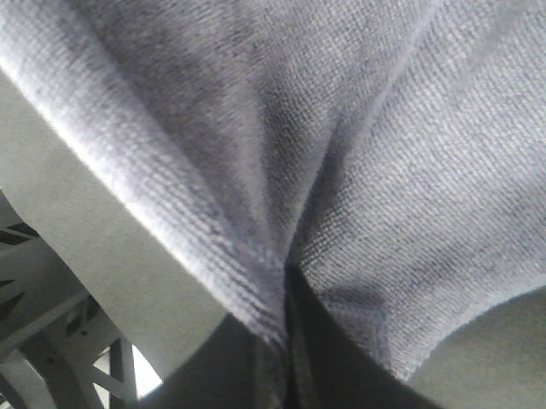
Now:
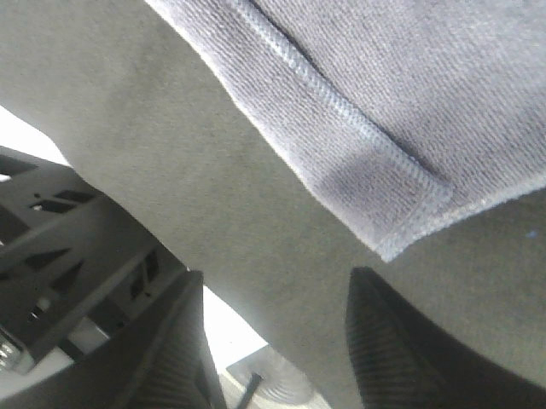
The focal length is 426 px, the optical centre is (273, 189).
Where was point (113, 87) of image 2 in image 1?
[53, 150]
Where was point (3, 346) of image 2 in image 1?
out of view
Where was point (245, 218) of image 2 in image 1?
[152, 270]
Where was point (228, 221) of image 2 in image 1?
[138, 271]
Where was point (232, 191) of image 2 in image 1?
[142, 246]
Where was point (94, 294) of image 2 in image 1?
[28, 327]
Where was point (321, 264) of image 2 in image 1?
[211, 316]
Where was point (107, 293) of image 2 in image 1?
[42, 328]
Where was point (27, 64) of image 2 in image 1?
out of view
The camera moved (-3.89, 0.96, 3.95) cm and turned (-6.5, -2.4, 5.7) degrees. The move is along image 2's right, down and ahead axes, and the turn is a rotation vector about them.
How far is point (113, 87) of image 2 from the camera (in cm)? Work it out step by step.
Same point in image 1: (53, 150)
Lens distortion: small
Without the rotation = (53, 150) rotated by (6.5, 2.4, -5.7) degrees = (67, 123)
Shift in x = 67 - 113 = -46 px
Pixels from centre = 67 - 273 = -206 px
Depth = (focal length · move right - pixels from centre · move ahead) / shift = (426 · (-3.89) - (-206) · 3.95) / (-46) = (-1657.14 - (-813.7)) / (-46) = -843.44 / (-46) = 18.3 cm
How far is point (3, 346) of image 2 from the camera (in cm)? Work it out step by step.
Same point in image 1: out of view, so can't triangulate
Estimated depth ≈ 26.1 cm
